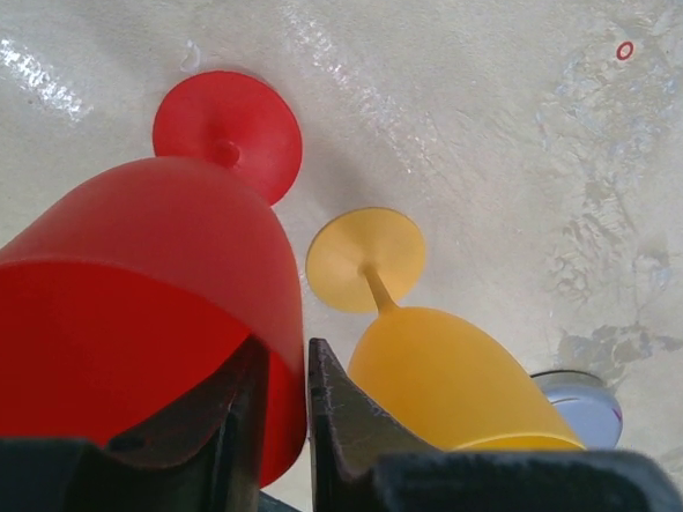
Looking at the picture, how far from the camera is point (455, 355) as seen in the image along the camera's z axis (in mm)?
180

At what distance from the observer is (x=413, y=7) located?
23.7 centimetres

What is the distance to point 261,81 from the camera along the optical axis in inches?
9.44

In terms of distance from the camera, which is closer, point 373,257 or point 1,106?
point 1,106

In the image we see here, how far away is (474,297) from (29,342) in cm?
27.5

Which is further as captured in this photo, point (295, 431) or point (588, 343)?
point (588, 343)

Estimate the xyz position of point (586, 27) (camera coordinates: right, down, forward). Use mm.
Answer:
(124, -116, 259)

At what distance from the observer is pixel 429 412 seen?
15.8 cm

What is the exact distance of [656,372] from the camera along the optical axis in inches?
16.61

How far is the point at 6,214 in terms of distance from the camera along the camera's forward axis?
0.810 feet

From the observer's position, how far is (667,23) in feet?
0.877

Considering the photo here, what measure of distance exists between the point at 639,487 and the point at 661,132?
32.9cm

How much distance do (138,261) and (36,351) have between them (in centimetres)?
5.5

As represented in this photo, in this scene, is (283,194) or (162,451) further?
(283,194)

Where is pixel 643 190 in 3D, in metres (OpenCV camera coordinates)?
(0.189, -0.041, 0.321)

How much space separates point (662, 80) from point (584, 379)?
225mm

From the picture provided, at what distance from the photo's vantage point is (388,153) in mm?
272
